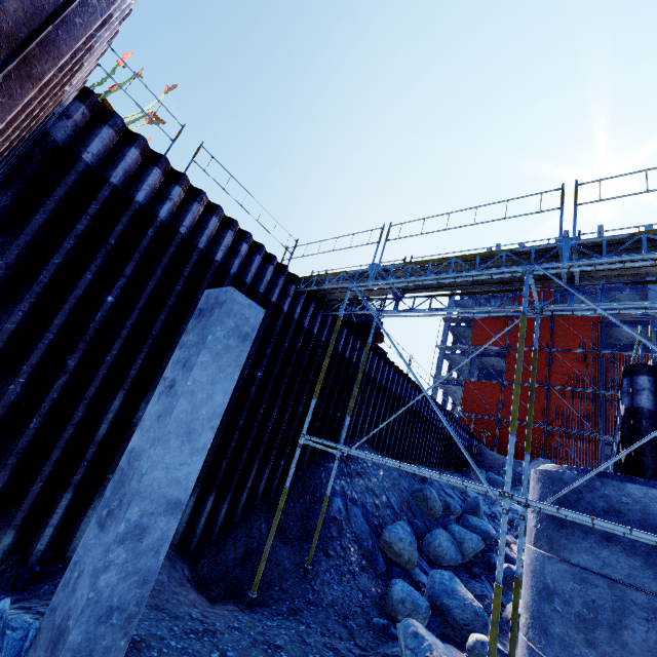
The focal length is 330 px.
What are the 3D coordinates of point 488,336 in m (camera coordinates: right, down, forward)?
(18.57, 0.90, 38.22)

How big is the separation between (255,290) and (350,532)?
23.6ft

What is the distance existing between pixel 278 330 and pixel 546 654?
8496mm

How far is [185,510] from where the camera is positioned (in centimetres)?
742

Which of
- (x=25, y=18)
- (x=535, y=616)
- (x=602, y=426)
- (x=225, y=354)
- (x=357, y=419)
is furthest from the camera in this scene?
(x=602, y=426)

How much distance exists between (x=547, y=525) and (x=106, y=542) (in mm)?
7231

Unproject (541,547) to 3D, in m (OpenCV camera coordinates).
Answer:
(4.05, 4.16, 6.24)

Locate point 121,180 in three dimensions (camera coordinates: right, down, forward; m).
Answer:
(-4.06, -2.91, 6.45)

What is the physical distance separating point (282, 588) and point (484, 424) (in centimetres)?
3251

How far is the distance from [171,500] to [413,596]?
6091mm

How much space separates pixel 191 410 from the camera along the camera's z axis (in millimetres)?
3680

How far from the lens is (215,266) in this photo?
7.96 metres

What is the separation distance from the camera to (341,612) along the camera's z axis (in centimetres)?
663

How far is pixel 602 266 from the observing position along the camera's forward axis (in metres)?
5.31

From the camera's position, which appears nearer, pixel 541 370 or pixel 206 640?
pixel 206 640

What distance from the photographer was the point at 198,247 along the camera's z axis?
7.63 m

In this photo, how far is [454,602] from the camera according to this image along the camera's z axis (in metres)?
6.95

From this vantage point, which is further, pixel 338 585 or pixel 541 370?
pixel 541 370

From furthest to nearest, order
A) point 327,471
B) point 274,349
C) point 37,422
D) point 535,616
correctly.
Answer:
point 327,471 → point 274,349 → point 535,616 → point 37,422

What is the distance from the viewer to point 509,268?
620 cm

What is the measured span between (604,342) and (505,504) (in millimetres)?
38204

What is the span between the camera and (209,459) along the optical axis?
310 inches

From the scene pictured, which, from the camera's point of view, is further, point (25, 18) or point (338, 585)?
point (338, 585)
